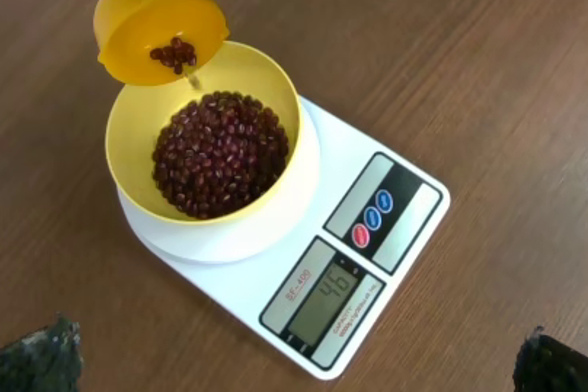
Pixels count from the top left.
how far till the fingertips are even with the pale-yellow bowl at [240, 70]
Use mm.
245 millimeters
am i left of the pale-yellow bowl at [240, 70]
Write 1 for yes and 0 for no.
0
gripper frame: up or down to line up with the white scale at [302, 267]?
down
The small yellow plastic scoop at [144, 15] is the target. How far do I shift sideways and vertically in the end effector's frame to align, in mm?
74 millimeters left; 49 millimeters up
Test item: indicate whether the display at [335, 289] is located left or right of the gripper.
right
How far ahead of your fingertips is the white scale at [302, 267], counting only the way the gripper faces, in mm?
187 millimeters
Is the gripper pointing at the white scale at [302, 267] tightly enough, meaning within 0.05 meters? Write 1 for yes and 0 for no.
0
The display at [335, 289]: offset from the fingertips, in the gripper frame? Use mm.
20 millimeters right; 122 millimeters down; 178 millimeters forward
